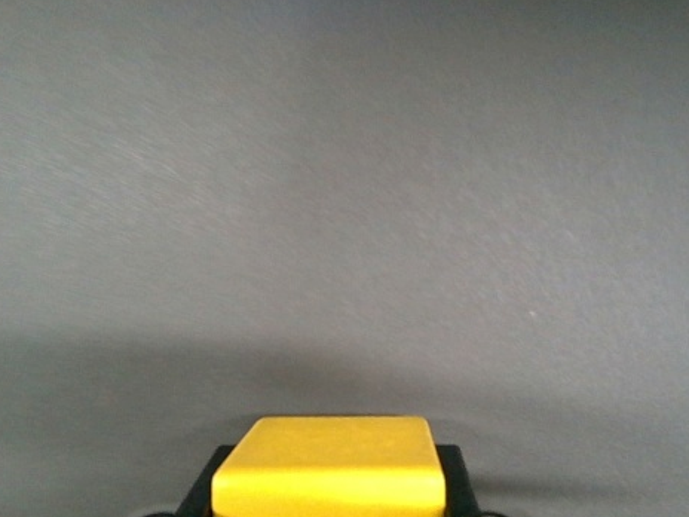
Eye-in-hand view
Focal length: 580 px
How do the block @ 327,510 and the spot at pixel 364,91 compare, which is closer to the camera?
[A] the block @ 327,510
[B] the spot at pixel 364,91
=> [A] the block @ 327,510
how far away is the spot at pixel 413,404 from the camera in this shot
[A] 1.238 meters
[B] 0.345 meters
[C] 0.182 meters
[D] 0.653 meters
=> [C] 0.182 meters
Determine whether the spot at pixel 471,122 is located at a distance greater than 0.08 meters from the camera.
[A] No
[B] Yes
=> [B] Yes
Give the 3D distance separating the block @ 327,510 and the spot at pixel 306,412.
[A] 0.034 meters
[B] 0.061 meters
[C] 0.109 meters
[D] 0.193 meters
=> [B] 0.061 meters
